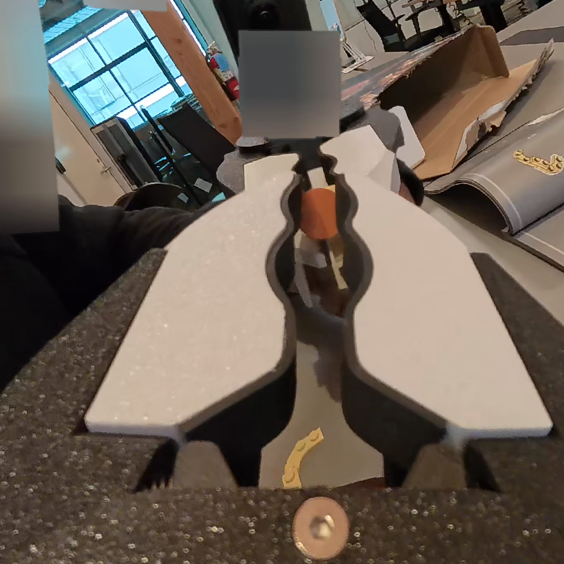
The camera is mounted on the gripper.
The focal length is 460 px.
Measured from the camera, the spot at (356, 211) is 10.6 centimetres away.
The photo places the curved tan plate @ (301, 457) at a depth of 23.7 centimetres.
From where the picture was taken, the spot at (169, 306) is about 8.5 centimetres away.
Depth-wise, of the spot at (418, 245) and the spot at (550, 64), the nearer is the spot at (418, 245).
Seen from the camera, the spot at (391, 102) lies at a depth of 59.1 centimetres.
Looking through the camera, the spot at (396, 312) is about 8.2 centimetres away.
